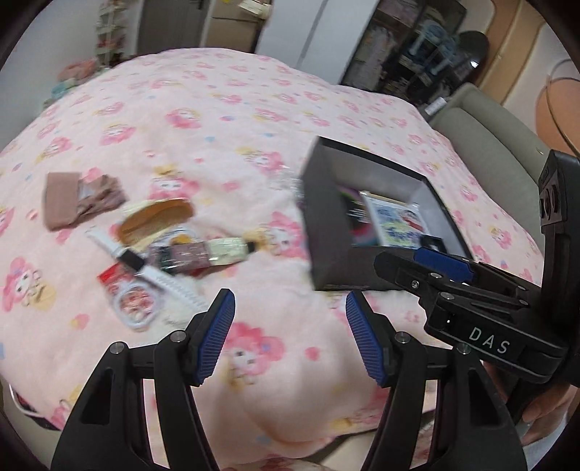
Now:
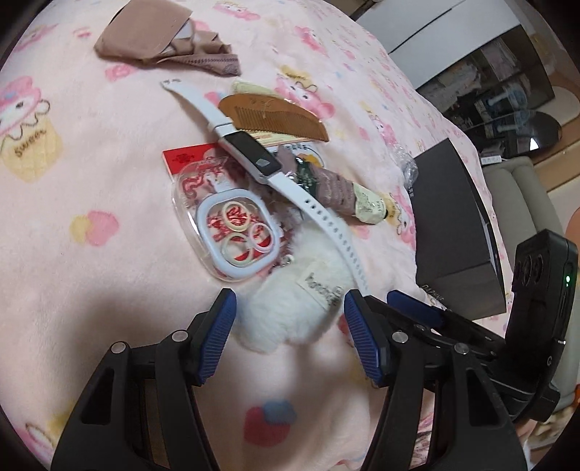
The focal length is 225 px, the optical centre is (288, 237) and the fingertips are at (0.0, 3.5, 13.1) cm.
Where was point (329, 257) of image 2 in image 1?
[174, 305]
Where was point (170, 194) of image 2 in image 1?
[105, 297]
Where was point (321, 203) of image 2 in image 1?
[173, 273]
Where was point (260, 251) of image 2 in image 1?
[147, 312]
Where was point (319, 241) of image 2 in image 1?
[168, 298]
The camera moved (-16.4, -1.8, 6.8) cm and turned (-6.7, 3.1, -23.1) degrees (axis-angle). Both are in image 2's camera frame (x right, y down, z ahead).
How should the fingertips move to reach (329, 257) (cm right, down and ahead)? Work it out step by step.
In image 1: (174, 305)
Lens distortion: too large to triangulate
Depth ≈ 12.9 cm
Right of the camera = (x - centre x) · depth / focal length = (329 - 288) · 12.9 / 225 = 2.4 cm
Down from the camera = (y - centre y) · depth / focal length = (257 - 237) · 12.9 / 225 = 1.1 cm
From the fingertips = (right, down, depth) - fingertips = (2.4, 1.1, 12.9) - (0.0, 3.5, 13.1) = (2.4, -2.4, -0.2) cm
Between the fingers? no
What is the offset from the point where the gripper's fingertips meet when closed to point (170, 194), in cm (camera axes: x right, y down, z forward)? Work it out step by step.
In image 1: (105, 297)
Lens distortion: too large to triangulate
Depth ≈ 11.2 cm
Right of the camera ≈ -6.6 cm
Down from the camera ≈ -2.4 cm
From the fingertips = (right, down, depth) - fingertips = (-6.6, -2.4, 11.2) - (0.0, 3.5, 13.1) = (-6.6, -5.9, -1.9) cm
Between the fingers? no
